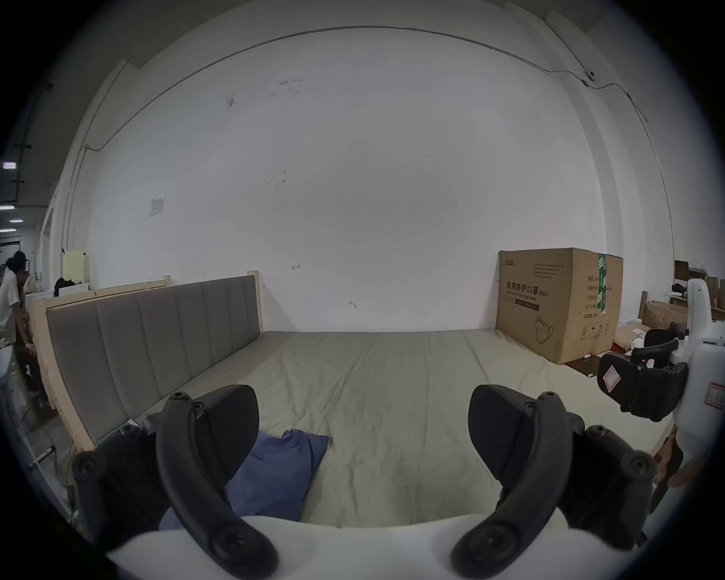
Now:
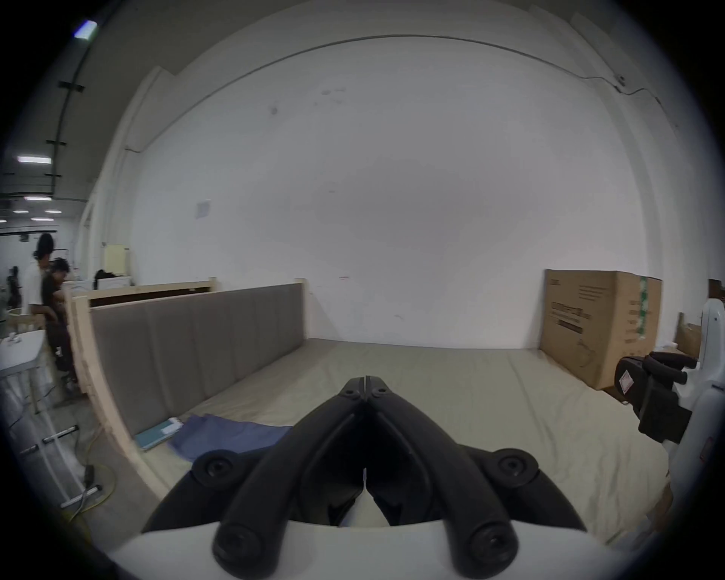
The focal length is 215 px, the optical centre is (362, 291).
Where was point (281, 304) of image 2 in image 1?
[233, 298]
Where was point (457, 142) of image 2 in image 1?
[409, 129]
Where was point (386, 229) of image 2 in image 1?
[336, 216]
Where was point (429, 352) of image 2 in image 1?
[385, 337]
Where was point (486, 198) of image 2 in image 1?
[437, 183]
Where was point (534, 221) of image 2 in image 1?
[486, 205]
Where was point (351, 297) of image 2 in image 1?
[303, 287]
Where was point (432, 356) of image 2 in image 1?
[387, 341]
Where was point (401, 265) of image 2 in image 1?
[352, 252]
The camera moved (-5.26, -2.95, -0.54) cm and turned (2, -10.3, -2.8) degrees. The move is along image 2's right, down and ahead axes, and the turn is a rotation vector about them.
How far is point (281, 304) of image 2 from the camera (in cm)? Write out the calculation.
Same point in image 1: (233, 298)
Lens distortion: too large to triangulate
Estimated depth: about 104.8 cm
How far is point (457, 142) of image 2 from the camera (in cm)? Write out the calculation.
Same point in image 1: (409, 129)
Lens distortion: too large to triangulate
Estimated depth: about 104.9 cm
